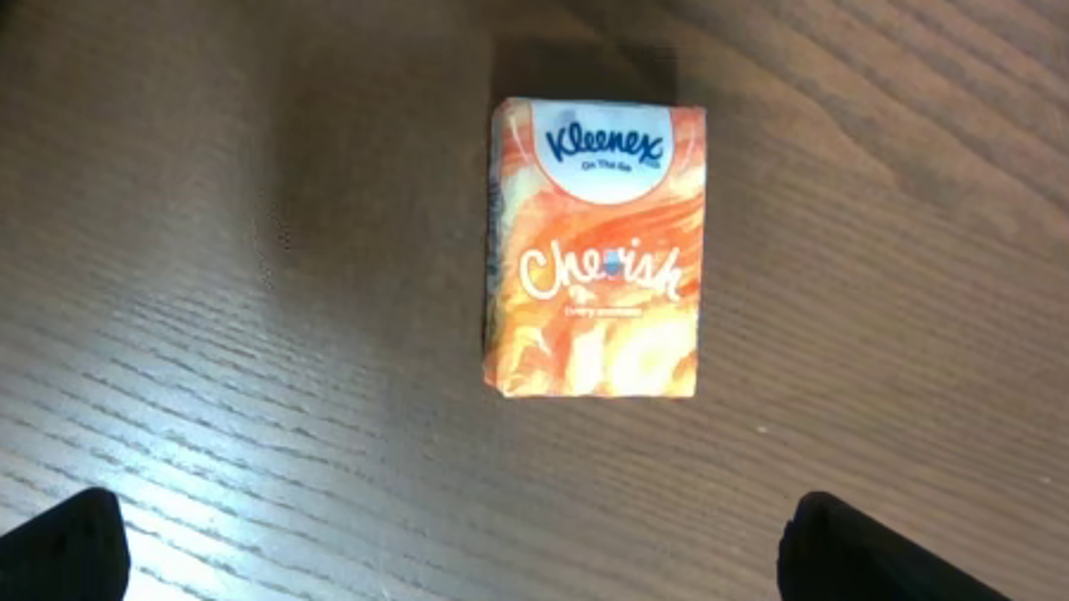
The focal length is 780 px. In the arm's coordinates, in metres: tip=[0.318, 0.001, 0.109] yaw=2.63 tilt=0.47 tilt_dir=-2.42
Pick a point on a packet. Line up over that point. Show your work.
Packet: at (597, 165)
Going straight down, the gripper lands at: (371, 377)
Error right in the image ~ 0.052 m
Error up in the image ~ 0.057 m
Image right, in the arm's axes = (cos(yaw), sin(yaw)) = (cos(2.63), sin(2.63)) = (-0.872, 0.490)
Image up, in the arm's axes = (-sin(yaw), cos(yaw)) = (-0.490, -0.872)
Move = error right * image right + error up * image up = 0.052 * (-0.872, 0.490) + 0.057 * (-0.490, -0.872) = (-0.073, -0.024) m
Target = tip + move = (0.318, 0.001) + (-0.073, -0.024) = (0.245, -0.023) m
Length of the move = sqrt((-0.073)**2 + (-0.024)**2) = 0.077 m
Lined up before moving (within 0.02 m)? 0.077 >= 0.02, so no
